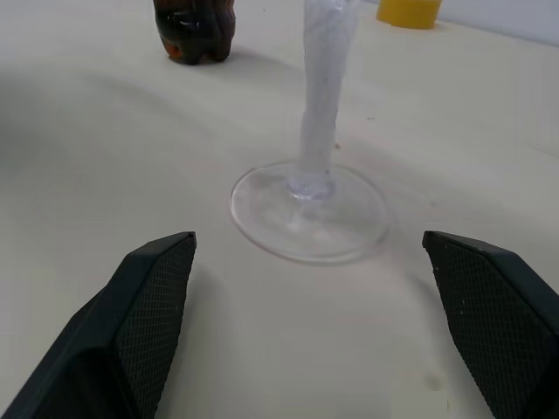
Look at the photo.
Q: Which is at a greater distance from the camera, the spot at pixel (130, 319) or the spot at pixel (288, 213)?
A: spot at pixel (288, 213)
Q: Which is at a greater distance from the camera, the spot at pixel (376, 175) or the spot at pixel (204, 75)?
A: spot at pixel (204, 75)
Q: Which is at a greater distance from the camera, the spot at pixel (482, 359) or the spot at pixel (334, 262)?
A: spot at pixel (334, 262)
Q: how far away is the spot at pixel (376, 175) from the spot at pixel (482, 359)
I need it in cm.
A: 12.8
Q: how far away is the spot at pixel (141, 353) from the camera in this shot
I need it in cm.
A: 6.4
Q: Could you tell me how far apart the spot at pixel (288, 213) and the spot at pixel (334, 262) really are? I need it in cm.
A: 3.2
